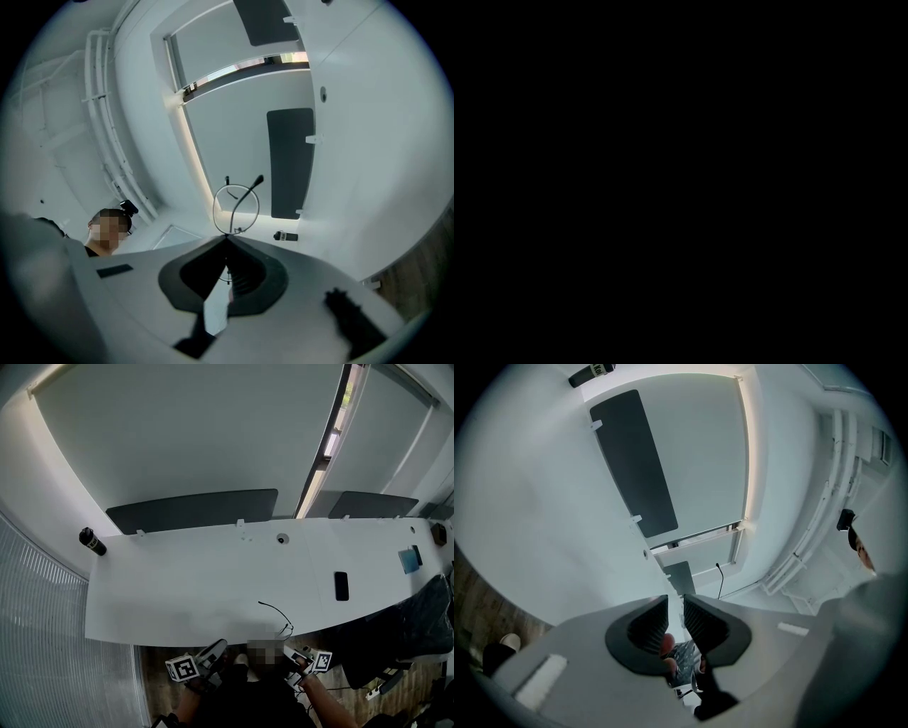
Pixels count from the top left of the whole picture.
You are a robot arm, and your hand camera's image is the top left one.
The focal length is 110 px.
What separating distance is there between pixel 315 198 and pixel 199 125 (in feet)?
3.356

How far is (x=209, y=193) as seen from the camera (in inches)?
52.15

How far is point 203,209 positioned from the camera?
1319 millimetres

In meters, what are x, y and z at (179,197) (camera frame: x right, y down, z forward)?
(-0.678, 0.215, 1.417)

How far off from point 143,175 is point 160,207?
0.680m

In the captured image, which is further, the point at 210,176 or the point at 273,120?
the point at 210,176

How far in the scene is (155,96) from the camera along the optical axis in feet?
2.282

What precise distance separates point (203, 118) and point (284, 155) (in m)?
0.711

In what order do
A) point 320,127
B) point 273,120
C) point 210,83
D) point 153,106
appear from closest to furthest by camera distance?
point 320,127
point 273,120
point 210,83
point 153,106

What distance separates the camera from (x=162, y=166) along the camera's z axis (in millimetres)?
1199

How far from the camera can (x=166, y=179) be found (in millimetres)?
1327

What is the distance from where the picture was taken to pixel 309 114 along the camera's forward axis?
1.304ft

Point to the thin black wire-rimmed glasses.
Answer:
(236, 208)

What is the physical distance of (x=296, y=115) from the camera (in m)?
0.425

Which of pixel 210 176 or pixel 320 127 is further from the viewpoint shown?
pixel 210 176

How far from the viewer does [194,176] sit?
1103mm

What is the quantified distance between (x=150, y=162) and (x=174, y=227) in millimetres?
995

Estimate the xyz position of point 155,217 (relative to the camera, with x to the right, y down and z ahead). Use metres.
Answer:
(-1.303, 0.640, 1.637)
